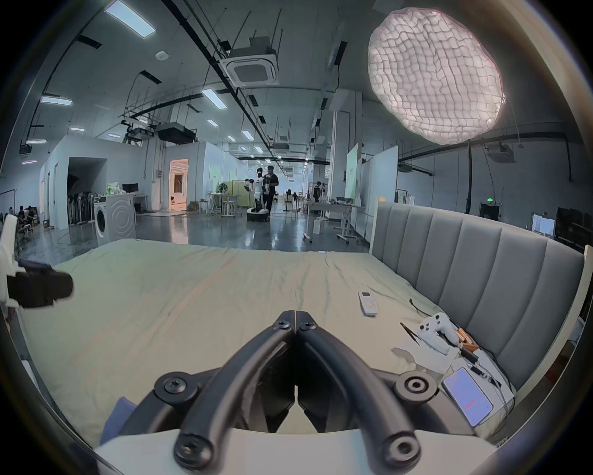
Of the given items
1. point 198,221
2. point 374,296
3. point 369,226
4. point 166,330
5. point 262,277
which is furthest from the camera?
point 198,221

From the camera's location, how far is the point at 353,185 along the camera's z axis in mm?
3696

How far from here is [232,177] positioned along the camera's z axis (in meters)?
6.856

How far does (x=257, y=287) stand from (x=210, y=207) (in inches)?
255.55

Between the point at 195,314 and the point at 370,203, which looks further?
the point at 370,203

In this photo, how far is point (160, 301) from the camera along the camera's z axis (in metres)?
0.429

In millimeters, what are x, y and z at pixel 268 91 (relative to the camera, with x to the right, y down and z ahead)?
(-1062, -5428, 5007)

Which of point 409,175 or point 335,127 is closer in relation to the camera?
point 335,127

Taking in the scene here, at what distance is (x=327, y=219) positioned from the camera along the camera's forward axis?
5306 mm

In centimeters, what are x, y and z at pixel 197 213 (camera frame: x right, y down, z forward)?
(-365.1, -88.7, 576.7)

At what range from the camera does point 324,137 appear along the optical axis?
6.375m

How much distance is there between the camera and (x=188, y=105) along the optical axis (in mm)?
4605

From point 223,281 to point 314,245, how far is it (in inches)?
97.12

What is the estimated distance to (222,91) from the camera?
10.950ft

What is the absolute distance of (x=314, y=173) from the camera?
263.48 inches

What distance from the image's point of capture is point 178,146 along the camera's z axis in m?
5.692

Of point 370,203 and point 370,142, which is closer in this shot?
point 370,203

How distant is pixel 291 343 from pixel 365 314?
19.61 inches

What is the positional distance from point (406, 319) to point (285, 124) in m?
8.293

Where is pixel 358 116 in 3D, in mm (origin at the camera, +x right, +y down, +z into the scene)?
(2192, -4328, 5063)

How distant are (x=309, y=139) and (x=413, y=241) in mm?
7822

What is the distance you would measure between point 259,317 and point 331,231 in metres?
3.919

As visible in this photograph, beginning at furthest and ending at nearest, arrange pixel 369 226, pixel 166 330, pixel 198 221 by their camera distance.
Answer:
pixel 198 221 > pixel 369 226 > pixel 166 330
